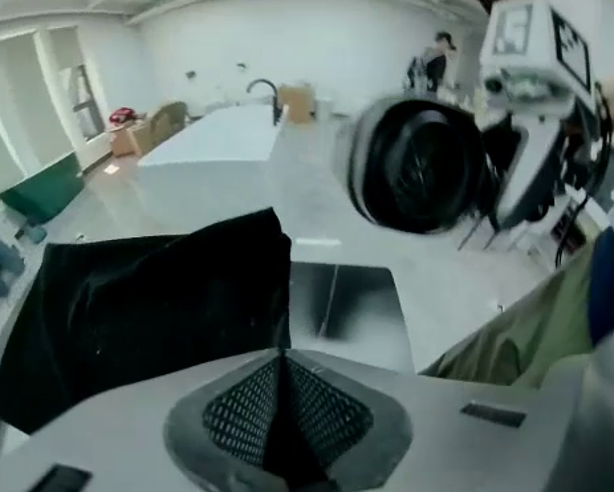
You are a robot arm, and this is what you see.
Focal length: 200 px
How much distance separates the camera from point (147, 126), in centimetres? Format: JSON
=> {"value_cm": 187.0}
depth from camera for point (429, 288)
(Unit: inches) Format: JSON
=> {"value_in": 48.9}
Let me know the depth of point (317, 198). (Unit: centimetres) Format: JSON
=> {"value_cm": 177.1}
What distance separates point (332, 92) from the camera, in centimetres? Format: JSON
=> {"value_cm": 382.4}
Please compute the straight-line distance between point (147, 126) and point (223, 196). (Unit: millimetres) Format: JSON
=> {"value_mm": 2182}
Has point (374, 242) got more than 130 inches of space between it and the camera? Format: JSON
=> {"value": false}
